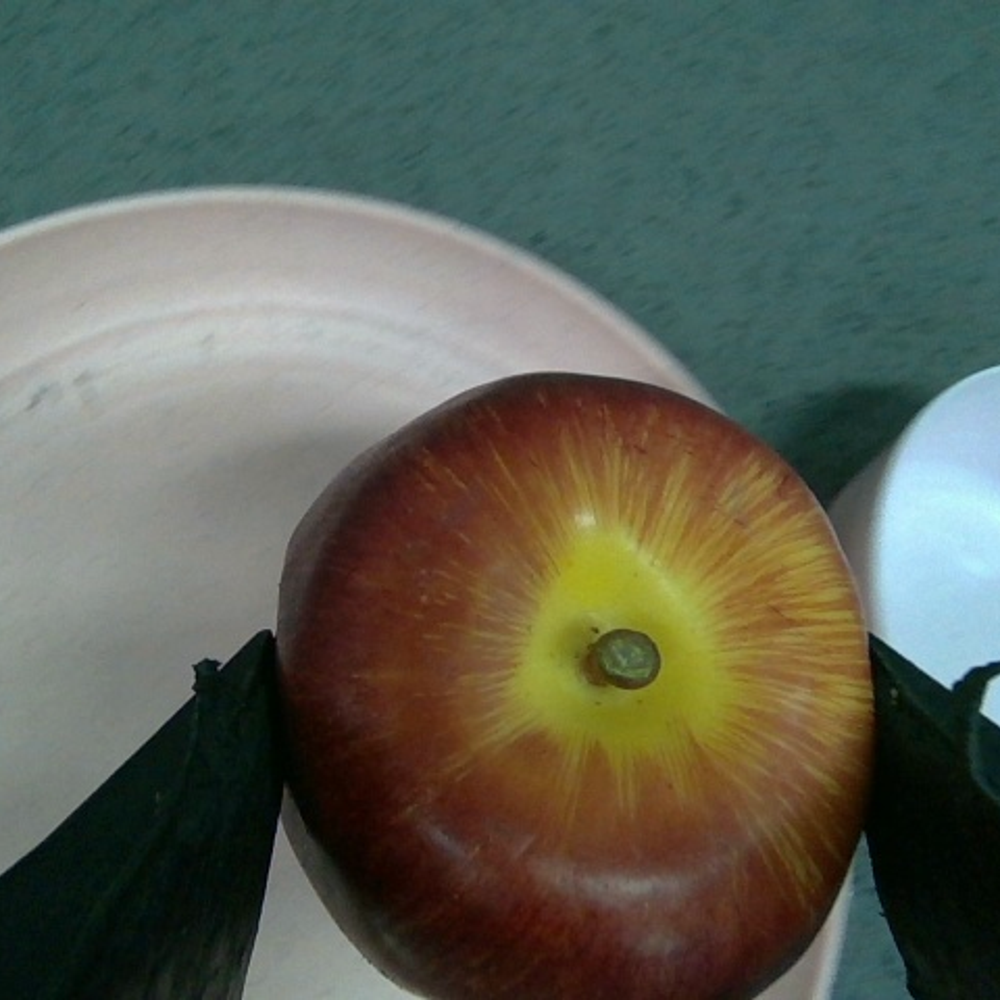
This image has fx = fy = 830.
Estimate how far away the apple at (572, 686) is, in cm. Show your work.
True span ≈ 6.2 cm
Edges: (280, 686), (869, 686)
Span in the image = 869 - 280 = 589 px
Depth = focal length × true span / span in the image = 830 × 6.2 / 589 = 8.7 cm
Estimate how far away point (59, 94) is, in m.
0.205
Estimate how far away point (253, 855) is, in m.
0.084
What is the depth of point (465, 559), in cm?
8.4
